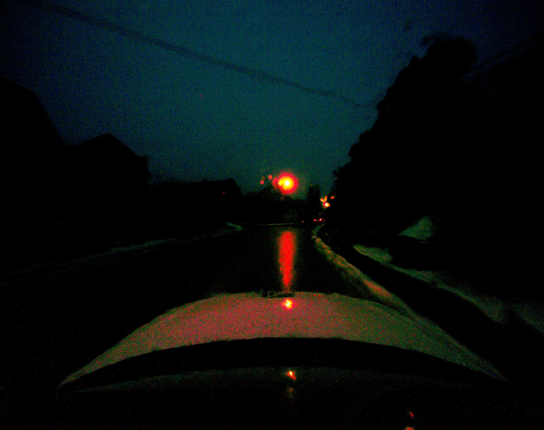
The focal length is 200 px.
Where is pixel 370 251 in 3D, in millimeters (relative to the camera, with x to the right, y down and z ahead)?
(3979, 1458, 8155)

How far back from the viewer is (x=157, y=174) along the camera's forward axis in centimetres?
1285

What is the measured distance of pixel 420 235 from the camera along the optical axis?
18.3 feet

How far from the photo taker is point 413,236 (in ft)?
18.6

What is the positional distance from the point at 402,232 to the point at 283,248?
503 centimetres

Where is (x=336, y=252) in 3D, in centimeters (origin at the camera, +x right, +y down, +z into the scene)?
(256, 147, 808)

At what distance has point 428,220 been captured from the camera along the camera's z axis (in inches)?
181

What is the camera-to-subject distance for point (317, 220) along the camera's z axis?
154 feet

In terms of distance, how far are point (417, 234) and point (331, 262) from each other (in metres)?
2.55

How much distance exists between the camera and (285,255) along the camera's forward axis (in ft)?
25.7

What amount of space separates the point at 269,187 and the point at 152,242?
4325 centimetres

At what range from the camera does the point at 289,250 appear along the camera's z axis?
9.38m

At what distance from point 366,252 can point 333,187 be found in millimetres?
5072

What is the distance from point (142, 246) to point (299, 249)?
7420 mm

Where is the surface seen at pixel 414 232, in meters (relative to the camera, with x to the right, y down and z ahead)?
(4.14, 0.51, 5.83)

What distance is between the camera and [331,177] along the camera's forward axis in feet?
36.0

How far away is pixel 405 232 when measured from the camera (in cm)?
621

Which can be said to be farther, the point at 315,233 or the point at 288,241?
the point at 315,233

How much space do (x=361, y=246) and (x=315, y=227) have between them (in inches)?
684
